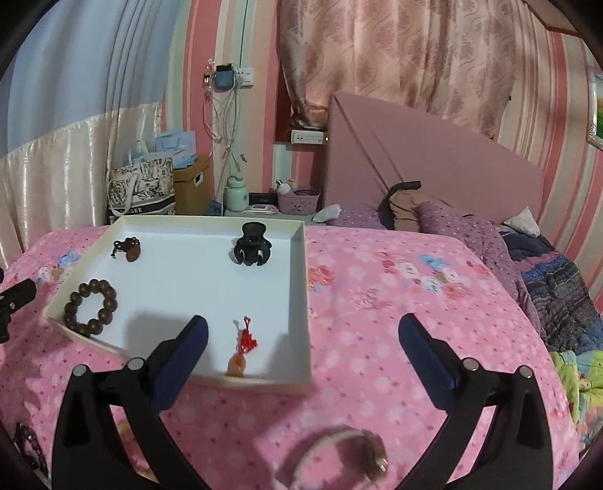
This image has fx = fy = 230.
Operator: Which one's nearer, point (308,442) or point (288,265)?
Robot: point (308,442)
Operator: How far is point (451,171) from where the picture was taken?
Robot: approx. 1022 mm
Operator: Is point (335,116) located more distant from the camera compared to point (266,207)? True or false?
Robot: false
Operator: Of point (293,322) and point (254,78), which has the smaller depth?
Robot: point (293,322)
